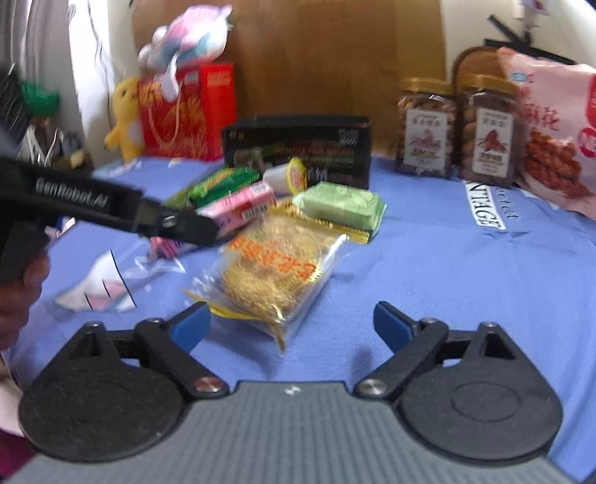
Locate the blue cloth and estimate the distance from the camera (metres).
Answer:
(428, 268), 0.204 metres

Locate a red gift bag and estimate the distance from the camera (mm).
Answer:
(186, 115), 488 mm

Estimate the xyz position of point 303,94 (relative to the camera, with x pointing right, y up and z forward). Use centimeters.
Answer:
(2.6, 28.9, 50.5)

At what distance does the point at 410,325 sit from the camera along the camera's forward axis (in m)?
0.095

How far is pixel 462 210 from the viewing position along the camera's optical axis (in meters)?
0.287

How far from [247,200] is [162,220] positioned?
0.140 metres

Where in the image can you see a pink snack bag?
[551,138]

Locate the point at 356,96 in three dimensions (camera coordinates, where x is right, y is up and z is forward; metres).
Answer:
(0.126, 0.268, 0.467)

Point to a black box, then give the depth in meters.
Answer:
[298,153], 0.321 meters

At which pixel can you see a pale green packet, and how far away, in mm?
(341, 205), 259 mm

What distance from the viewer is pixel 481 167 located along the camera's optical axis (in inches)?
13.13

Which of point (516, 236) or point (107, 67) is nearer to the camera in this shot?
point (516, 236)

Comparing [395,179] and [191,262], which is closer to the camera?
[191,262]

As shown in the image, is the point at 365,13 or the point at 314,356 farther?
the point at 365,13

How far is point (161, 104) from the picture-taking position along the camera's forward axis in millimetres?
498

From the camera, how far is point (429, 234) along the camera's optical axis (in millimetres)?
243

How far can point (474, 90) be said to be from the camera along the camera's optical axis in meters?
0.302

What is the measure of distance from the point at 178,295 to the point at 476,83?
0.463m

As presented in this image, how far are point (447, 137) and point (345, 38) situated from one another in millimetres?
259

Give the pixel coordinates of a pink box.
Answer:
(238, 209)

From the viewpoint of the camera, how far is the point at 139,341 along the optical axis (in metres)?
0.076

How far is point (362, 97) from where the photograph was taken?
0.463 metres

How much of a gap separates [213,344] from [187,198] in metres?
0.185
